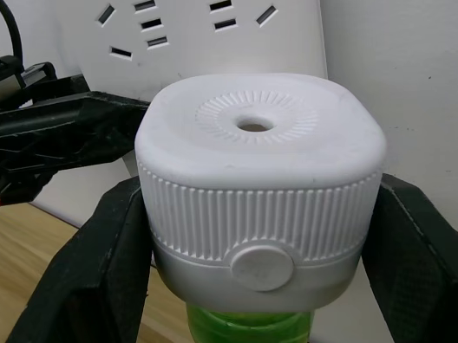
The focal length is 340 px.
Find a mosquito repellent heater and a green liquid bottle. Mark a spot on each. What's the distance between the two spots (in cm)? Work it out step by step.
Mosquito repellent heater: at (257, 190), depth ~ 6.2 cm
Green liquid bottle: at (245, 332), depth ~ 8.8 cm
Offset in the image plane ~ 4.1 cm
Depth offset = 8.8 - 6.2 = 2.6 cm
Total distance = sqrt(offset in the image plane**2 + depth offset**2) = sqrt(4.1**2 + 2.6**2) = 4.9 cm
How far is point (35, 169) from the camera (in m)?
0.13
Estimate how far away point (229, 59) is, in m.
0.12
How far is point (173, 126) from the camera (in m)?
0.08
